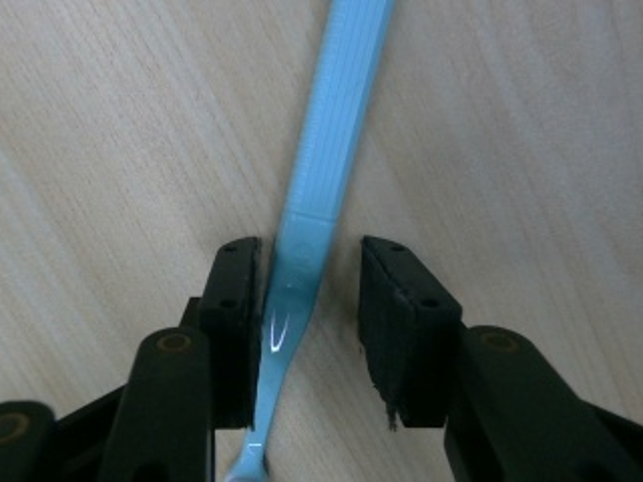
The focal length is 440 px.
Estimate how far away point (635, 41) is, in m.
0.092
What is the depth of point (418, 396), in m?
0.071
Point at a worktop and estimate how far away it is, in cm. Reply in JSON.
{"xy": [53, 151], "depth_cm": 10.7}
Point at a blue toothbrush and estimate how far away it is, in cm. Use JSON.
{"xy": [324, 171], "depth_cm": 10.0}
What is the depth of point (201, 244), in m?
0.110
